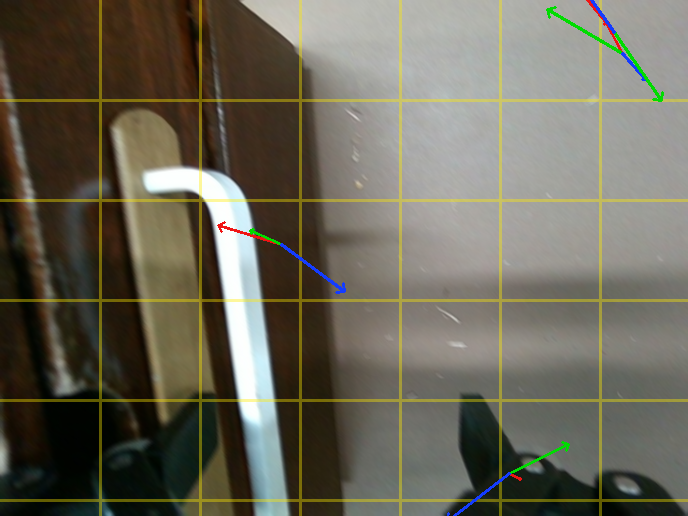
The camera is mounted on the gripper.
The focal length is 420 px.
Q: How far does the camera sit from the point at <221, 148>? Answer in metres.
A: 0.172 metres
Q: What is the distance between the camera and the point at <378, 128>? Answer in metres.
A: 0.266 metres
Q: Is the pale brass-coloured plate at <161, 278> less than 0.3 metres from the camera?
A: yes
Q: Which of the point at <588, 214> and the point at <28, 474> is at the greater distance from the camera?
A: the point at <588, 214>
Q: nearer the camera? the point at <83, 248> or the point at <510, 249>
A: the point at <83, 248>
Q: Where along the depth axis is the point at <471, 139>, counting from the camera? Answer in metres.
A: 0.252 metres
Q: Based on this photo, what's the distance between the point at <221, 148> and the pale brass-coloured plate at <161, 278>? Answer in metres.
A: 0.064 metres
